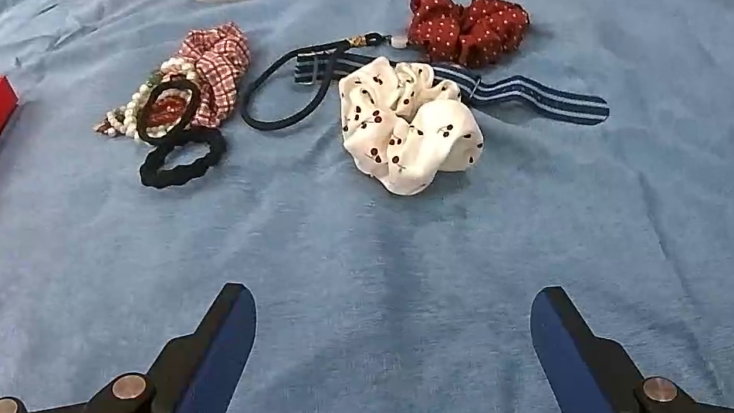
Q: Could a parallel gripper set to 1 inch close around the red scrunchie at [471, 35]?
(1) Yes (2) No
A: (2) No
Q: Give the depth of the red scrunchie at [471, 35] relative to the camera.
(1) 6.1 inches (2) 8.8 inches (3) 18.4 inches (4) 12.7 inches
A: (4) 12.7 inches
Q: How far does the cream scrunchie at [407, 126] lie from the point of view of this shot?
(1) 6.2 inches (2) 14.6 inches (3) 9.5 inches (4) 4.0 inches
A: (3) 9.5 inches
